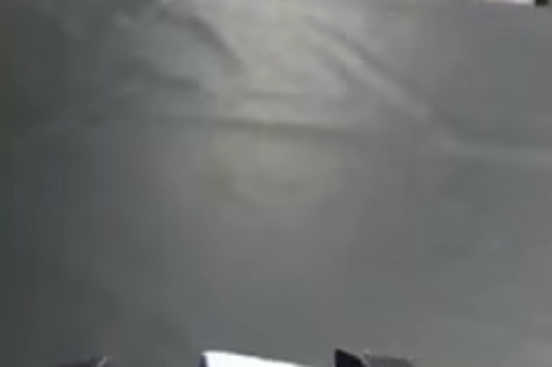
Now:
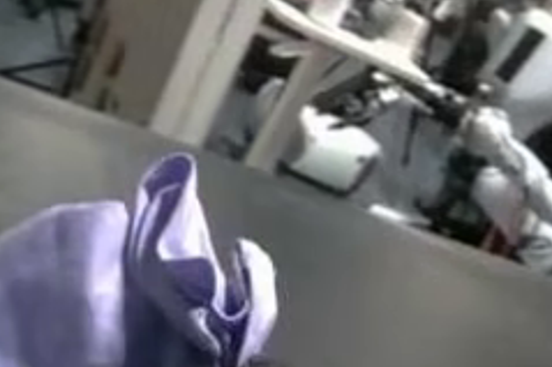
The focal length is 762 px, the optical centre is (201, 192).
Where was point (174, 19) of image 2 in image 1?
out of view
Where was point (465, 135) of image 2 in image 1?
out of view
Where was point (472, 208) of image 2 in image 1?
out of view
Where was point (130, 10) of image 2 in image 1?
out of view
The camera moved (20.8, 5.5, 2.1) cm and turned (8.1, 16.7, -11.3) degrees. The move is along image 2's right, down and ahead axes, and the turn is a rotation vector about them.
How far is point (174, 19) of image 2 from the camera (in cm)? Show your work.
Same point in image 1: out of view, so can't triangulate
Depth by eye ≈ 148.0 cm
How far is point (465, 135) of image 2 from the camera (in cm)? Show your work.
Same point in image 1: out of view, so can't triangulate
Depth by eye ≈ 187.7 cm
